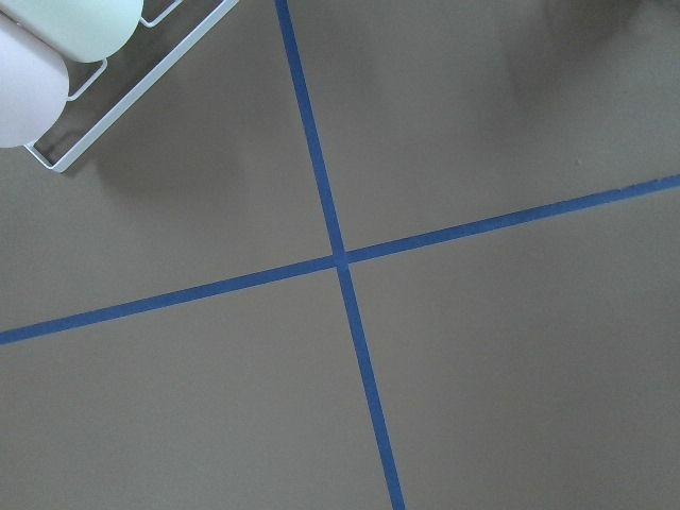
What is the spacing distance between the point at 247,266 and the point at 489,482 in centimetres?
25.8

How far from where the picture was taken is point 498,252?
1.304 ft

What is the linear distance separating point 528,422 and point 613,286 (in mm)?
129

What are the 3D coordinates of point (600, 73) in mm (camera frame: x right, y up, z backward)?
(213, 151, -404)

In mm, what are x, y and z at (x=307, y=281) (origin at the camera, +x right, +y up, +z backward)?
(-26, -18, -396)

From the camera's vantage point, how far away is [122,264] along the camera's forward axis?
395 millimetres

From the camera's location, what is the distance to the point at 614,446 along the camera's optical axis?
39.2 cm

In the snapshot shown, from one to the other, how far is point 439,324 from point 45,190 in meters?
0.334

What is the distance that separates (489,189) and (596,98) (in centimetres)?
11.7

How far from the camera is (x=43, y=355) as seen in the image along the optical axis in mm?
391

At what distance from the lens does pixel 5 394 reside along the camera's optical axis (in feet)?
1.280

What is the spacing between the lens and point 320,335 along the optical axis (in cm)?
39.4

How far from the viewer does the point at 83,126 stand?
39.7cm

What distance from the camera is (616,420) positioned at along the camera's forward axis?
39.3 centimetres

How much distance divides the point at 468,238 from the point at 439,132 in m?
0.089

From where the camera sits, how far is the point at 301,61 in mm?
403

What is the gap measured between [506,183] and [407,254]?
0.099 m

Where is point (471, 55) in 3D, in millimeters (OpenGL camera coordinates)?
(107, 165, -404)
